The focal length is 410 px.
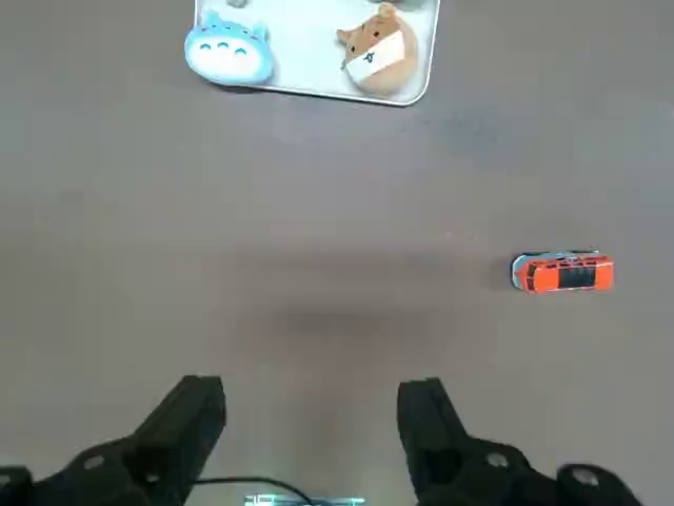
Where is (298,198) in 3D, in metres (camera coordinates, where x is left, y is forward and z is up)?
(0.058, 0.564, 0.081)

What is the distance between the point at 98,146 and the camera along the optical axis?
0.54 meters

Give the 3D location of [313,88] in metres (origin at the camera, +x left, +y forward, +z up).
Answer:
(0.035, 0.532, 0.222)

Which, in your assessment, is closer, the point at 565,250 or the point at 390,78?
the point at 390,78

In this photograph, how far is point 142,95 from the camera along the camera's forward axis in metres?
0.53

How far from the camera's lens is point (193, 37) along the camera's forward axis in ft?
1.51

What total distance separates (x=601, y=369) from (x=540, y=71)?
455mm

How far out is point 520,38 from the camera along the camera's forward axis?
1.735 ft

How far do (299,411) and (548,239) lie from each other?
1.480 feet

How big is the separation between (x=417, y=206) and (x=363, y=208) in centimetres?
7.5

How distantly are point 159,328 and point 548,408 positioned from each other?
611 millimetres

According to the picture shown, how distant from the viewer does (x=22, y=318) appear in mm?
588

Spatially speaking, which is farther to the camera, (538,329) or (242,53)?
(538,329)

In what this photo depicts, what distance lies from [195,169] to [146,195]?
0.08 m

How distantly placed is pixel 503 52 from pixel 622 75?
0.17 m

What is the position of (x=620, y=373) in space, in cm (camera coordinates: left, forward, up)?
(-43.9, 63.1, -18.2)

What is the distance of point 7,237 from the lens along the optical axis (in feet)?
1.85

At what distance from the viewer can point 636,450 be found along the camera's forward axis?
0.66 meters

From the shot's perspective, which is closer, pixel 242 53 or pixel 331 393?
pixel 242 53

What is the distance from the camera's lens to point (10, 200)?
1.820 feet

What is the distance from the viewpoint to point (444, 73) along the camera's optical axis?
1.756ft
